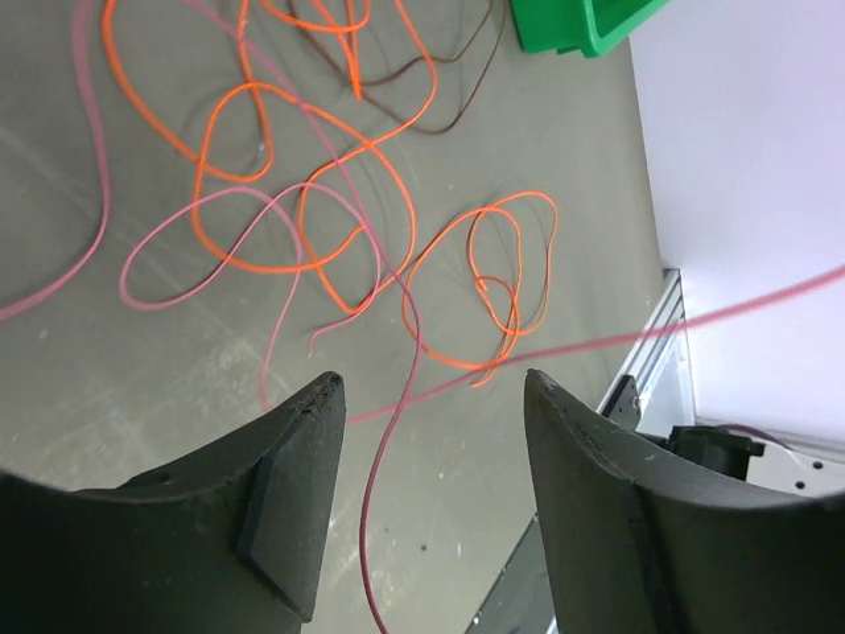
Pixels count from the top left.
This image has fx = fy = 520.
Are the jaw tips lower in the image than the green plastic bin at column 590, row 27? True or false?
True.

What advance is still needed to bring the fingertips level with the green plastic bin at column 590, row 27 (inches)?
The green plastic bin at column 590, row 27: 11.6 in.

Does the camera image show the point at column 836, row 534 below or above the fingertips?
In the camera image, the point at column 836, row 534 is below the fingertips.

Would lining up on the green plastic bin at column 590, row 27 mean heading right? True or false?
true

